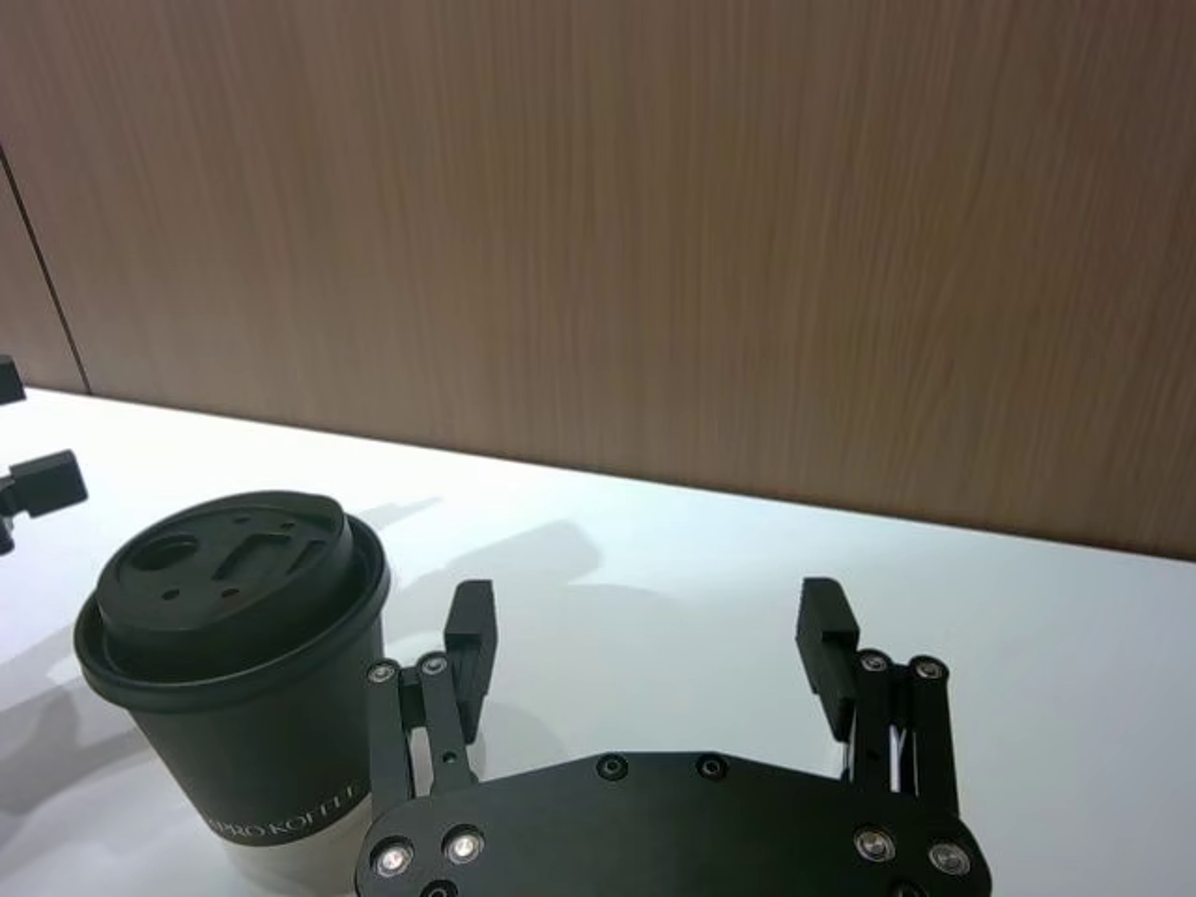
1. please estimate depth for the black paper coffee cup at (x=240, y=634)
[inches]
7.9 inches.
